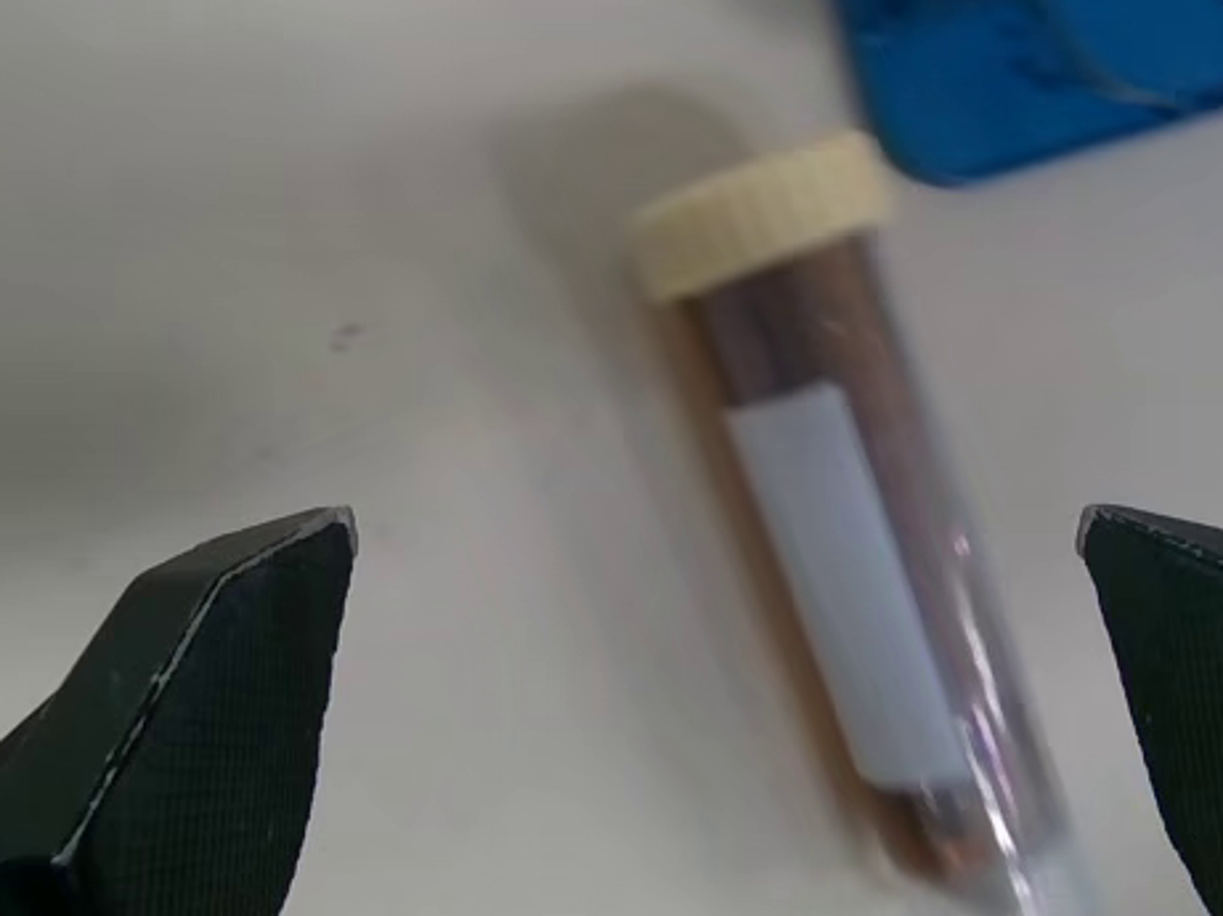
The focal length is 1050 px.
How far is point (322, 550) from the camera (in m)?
0.093
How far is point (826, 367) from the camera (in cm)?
13.5
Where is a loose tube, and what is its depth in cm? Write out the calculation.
Pixel: (850, 585)
Edge pixels: (748, 169), (952, 892)
Size in the image = √((952 - 748)² + (892 - 169)²) = 751 px
True size ≈ 10.3 cm
Depth = focal length · true size / size in the image = 1050 · 10.3 / 751 = 14.4 cm
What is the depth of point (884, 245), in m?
0.164
